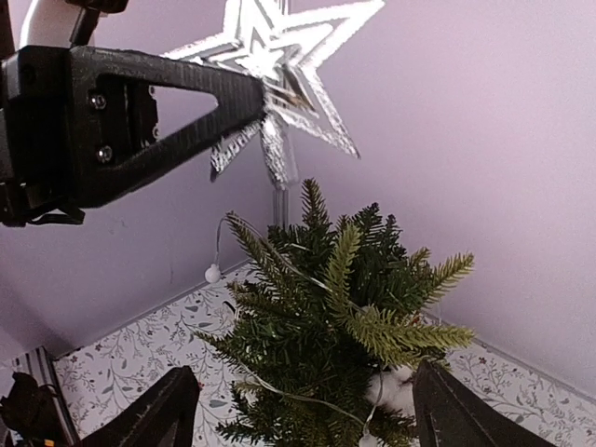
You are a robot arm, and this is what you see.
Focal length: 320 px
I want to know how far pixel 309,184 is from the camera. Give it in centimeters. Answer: about 26.5 cm
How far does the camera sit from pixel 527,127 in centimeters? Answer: about 41.4 cm
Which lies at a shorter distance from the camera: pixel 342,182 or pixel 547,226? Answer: pixel 547,226
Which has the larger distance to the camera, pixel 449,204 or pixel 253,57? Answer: pixel 449,204
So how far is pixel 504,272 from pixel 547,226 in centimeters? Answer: about 12.8 cm
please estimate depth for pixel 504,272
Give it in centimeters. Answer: about 52.3 cm
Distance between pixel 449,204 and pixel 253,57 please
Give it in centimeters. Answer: about 56.0 cm
